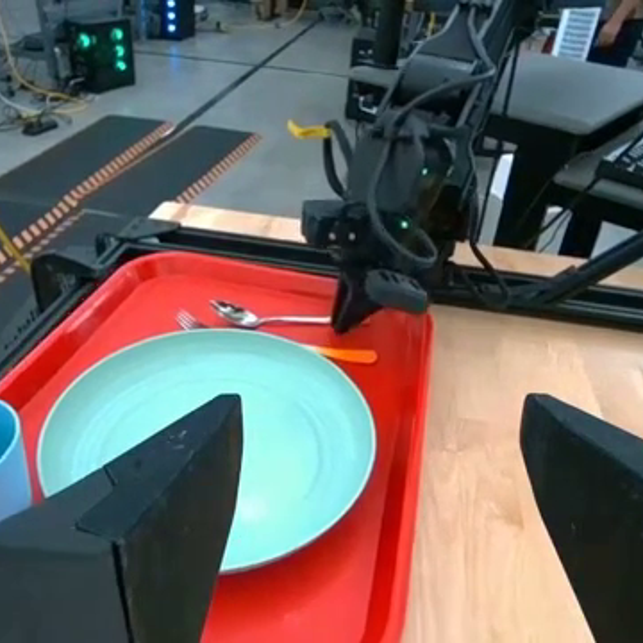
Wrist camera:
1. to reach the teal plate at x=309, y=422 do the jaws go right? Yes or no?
no
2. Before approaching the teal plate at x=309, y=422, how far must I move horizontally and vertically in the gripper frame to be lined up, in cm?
left 3.0 centimetres, down 18.7 centimetres
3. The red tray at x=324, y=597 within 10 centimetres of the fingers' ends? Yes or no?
no
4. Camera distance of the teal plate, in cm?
49.0 centimetres
